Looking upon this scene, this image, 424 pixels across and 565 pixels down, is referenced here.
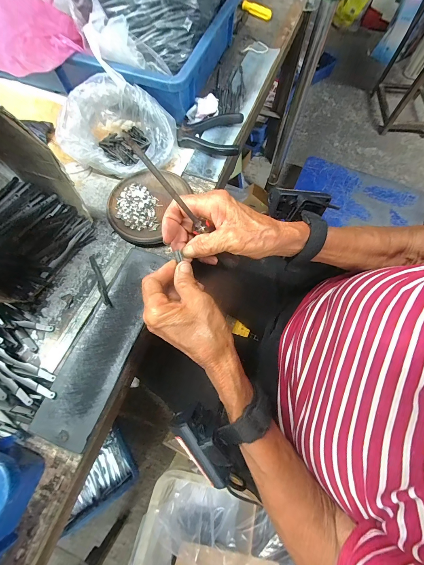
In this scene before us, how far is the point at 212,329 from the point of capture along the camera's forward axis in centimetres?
21.4

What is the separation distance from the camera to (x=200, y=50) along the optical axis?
368mm

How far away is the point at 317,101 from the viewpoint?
4.488ft

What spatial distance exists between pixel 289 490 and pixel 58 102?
61.6cm

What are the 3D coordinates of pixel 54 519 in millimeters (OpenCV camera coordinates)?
(-144, 216, 230)

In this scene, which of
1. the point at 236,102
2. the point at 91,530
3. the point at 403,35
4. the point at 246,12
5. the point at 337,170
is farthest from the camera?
the point at 403,35

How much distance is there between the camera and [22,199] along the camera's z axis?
0.985 ft

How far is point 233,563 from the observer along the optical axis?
1.785ft

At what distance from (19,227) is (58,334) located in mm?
135

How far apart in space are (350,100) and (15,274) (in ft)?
5.832

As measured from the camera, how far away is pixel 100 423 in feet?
0.857

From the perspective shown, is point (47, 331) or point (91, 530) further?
point (91, 530)

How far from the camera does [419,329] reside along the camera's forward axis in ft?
0.696

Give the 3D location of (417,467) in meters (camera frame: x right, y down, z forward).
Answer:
(0.138, 0.124, 0.169)

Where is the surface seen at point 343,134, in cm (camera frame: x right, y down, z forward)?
(67.6, -76.1, 129.8)

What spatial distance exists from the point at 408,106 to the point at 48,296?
175.8cm

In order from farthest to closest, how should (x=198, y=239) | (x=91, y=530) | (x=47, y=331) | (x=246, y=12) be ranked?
(x=91, y=530) > (x=246, y=12) > (x=47, y=331) > (x=198, y=239)

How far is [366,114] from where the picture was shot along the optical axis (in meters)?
1.339

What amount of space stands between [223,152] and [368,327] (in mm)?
292

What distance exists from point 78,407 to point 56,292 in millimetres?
137

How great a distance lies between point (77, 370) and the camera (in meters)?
0.261

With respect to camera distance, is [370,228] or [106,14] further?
[106,14]

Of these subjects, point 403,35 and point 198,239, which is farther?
point 403,35
